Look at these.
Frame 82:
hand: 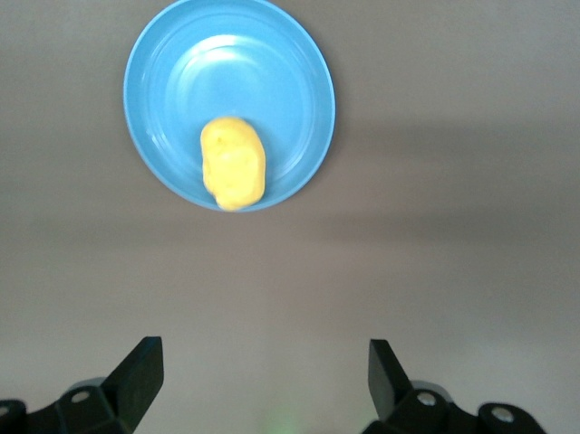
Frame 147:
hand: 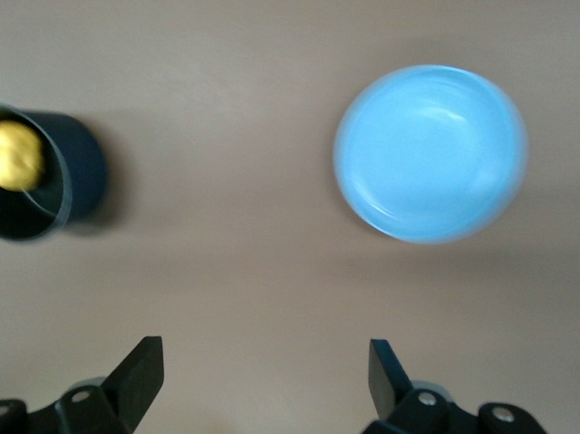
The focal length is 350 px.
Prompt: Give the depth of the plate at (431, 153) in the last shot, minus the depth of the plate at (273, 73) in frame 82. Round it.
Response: 0.08 m.

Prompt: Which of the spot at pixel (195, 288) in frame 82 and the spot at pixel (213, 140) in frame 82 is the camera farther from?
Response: The spot at pixel (195, 288) in frame 82.

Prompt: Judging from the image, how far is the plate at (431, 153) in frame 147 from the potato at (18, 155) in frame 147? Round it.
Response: 0.51 m.

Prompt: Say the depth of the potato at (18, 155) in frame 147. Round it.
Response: 0.44 m.

